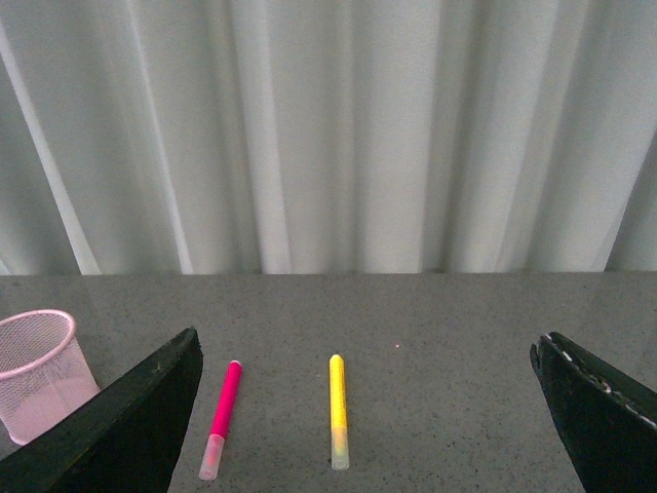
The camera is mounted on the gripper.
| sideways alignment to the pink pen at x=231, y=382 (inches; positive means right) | -4.5 |
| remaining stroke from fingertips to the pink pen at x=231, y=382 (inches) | 9.2 |
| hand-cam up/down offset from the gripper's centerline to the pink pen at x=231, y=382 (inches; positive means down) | 10.7 |
